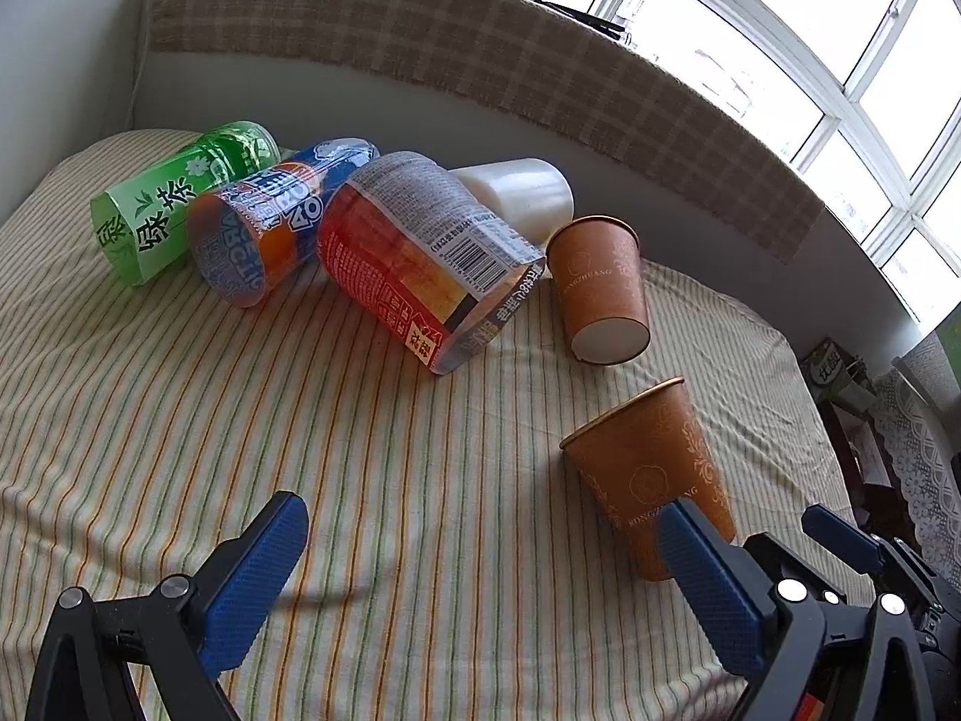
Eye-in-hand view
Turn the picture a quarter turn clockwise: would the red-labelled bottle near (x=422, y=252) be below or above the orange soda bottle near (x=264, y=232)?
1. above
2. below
2. below
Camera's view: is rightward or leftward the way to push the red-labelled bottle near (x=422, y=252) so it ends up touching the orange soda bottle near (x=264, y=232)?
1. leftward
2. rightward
1. leftward
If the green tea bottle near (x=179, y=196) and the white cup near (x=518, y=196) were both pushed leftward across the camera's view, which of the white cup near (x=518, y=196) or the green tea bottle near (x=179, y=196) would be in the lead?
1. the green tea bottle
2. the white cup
1. the green tea bottle
